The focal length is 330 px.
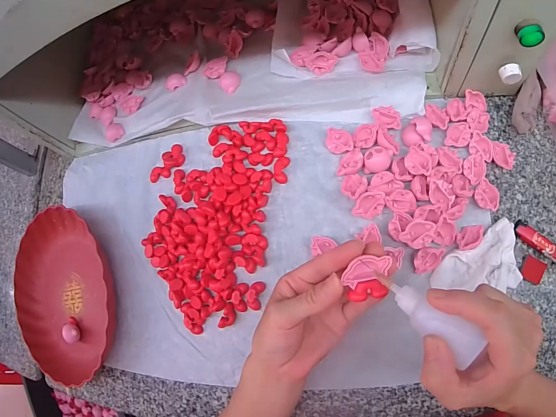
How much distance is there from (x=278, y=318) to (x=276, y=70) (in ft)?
0.956

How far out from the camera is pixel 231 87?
1.315ft

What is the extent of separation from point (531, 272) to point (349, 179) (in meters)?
0.234

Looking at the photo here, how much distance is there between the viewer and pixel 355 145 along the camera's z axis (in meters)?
0.360

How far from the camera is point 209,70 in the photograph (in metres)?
0.408

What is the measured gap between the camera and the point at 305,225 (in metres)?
0.363

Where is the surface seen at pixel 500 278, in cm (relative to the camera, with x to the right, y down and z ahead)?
(23.0, 7.8, 28.9)

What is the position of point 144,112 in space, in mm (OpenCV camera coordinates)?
(-197, -130, 436)

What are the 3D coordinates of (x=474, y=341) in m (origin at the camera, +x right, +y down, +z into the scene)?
(0.108, 0.079, 0.156)

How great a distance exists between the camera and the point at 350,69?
376 millimetres

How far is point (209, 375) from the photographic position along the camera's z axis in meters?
0.353

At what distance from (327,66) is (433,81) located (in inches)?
5.19

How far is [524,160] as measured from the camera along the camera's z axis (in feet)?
1.038

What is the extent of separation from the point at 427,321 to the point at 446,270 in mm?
161

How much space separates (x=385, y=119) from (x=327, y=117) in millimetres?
69

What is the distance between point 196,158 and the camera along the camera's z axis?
0.416 m

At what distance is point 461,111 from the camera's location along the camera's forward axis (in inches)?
13.25
